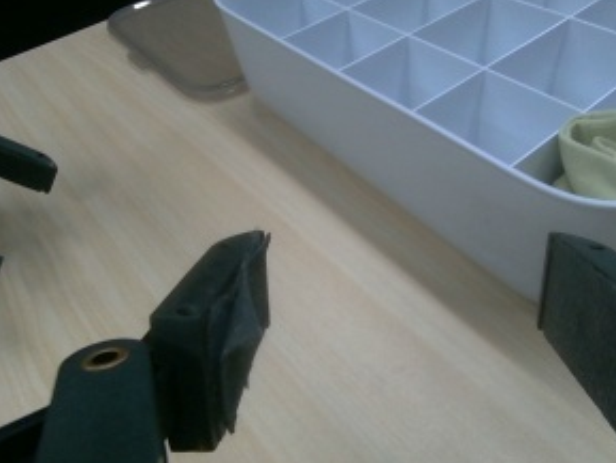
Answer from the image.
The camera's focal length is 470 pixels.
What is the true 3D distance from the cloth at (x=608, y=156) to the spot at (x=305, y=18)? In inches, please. 10.4 inches or so.
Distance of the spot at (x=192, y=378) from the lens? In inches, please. It's about 2.8 inches away.
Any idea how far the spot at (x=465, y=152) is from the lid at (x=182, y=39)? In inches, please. Roughly 14.5 inches in a straight line.
